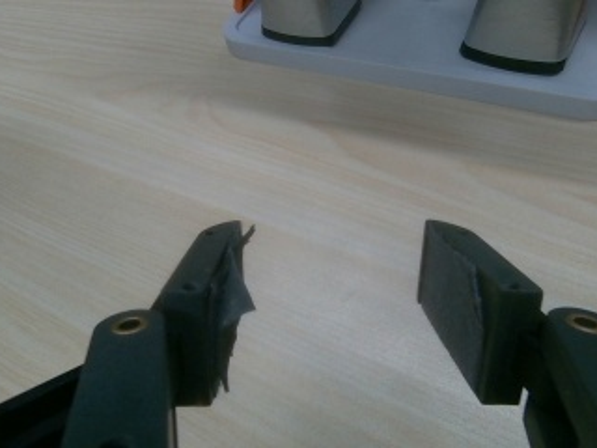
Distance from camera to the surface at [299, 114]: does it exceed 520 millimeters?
no
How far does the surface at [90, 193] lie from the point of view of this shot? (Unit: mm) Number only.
228
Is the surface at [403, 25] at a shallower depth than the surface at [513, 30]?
no
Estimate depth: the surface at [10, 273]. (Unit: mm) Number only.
208
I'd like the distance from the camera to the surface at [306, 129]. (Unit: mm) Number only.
224
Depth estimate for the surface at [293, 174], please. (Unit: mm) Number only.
209
